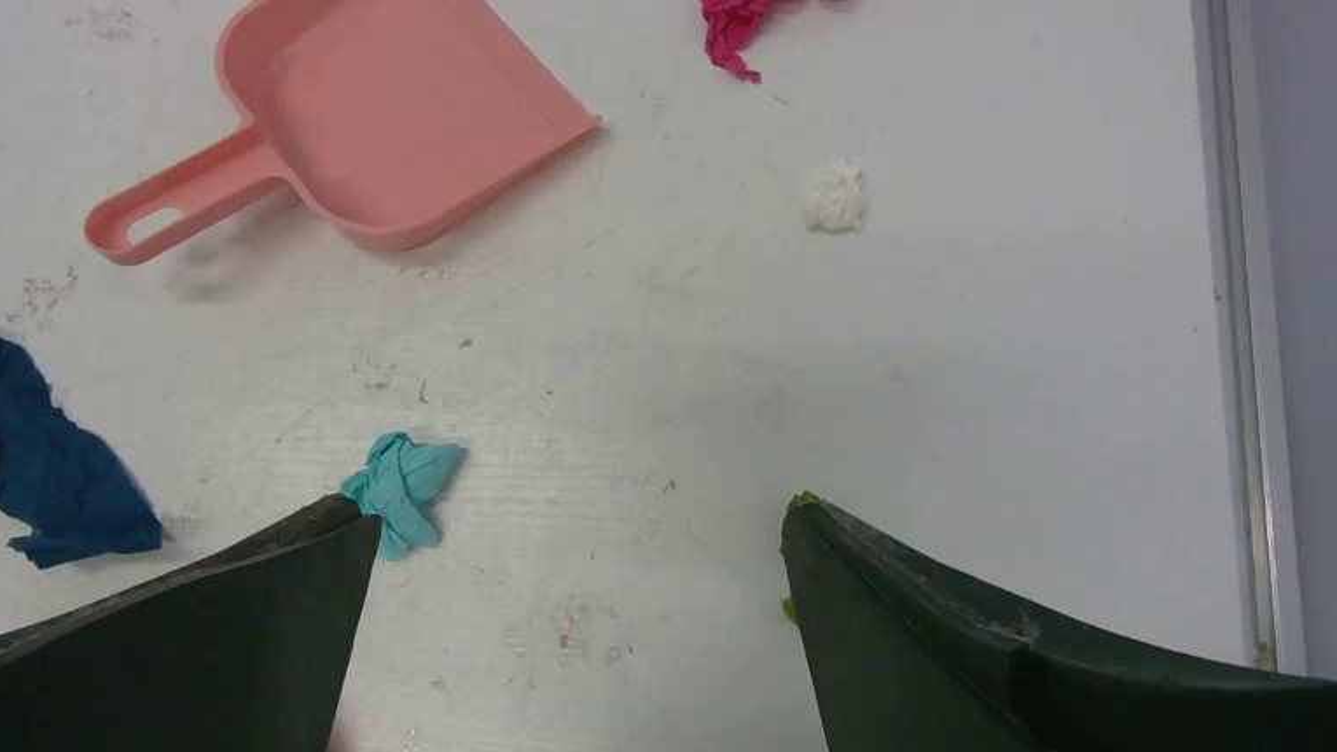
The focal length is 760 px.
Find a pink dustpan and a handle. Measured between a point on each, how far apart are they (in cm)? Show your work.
Pink dustpan: pixel (402, 105), depth ≈ 35.2 cm
Handle: pixel (222, 175), depth ≈ 32.0 cm
Difference across the image ≈ 8.1 cm
Depth difference = 35.2 − 32.0 = 3.2 cm
Total distance = √(difference across the image² + depth difference²) = √(8.1² + 3.2²) = 8.7 cm
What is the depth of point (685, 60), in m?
0.35
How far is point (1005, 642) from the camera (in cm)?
7.5
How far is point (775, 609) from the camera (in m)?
0.30
